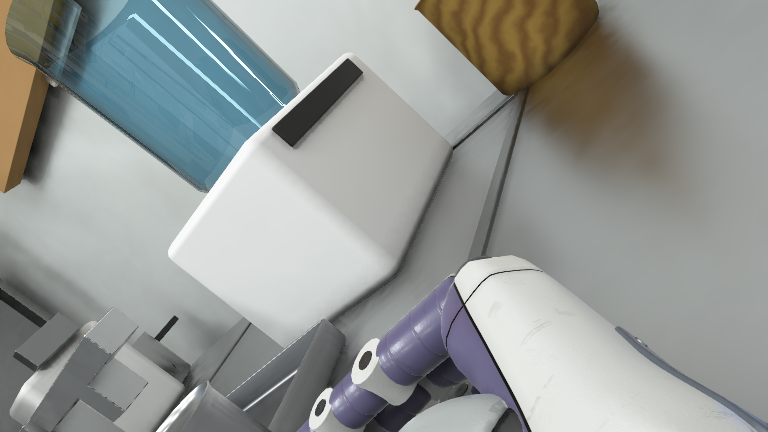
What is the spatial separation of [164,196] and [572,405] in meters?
1.530

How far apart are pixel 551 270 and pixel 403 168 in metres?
0.366

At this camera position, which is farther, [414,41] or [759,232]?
[414,41]

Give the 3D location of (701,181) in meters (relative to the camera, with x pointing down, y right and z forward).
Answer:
(-0.018, 0.166, 0.272)

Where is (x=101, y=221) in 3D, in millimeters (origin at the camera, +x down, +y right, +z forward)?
(17, -887, 1631)

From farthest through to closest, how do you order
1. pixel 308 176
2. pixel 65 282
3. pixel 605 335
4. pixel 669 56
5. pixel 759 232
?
pixel 65 282
pixel 308 176
pixel 669 56
pixel 759 232
pixel 605 335

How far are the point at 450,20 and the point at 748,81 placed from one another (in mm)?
441

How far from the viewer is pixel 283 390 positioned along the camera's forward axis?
61.5 centimetres

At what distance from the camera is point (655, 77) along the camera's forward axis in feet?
1.333

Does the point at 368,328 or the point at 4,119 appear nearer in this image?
the point at 368,328

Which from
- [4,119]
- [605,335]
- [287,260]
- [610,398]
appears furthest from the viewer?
[4,119]

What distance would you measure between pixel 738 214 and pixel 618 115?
0.643 feet

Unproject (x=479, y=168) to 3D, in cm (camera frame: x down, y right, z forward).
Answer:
(-5.7, 11.5, 62.3)

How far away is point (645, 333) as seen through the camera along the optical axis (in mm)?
229

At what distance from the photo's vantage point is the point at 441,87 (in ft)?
3.325

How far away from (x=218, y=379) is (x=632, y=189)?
0.969m

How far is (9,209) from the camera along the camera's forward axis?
176.0 cm

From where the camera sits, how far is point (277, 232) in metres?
0.588

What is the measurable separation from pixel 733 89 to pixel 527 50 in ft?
1.256

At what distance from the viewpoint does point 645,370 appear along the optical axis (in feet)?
0.288

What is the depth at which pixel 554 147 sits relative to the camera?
0.474m

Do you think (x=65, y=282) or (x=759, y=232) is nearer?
(x=759, y=232)

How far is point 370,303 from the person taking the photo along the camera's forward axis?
23.29 inches
